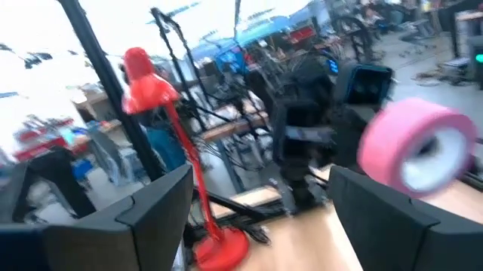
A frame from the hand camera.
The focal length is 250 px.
Prompt: Determine the left-right offset of the pink tape roll from the fingertips. No need to be exact.
Response: 4 inches to the right.

Prompt: Tell me the distance from the camera to the pink tape roll. No need to be exact.
Response: 6 inches.

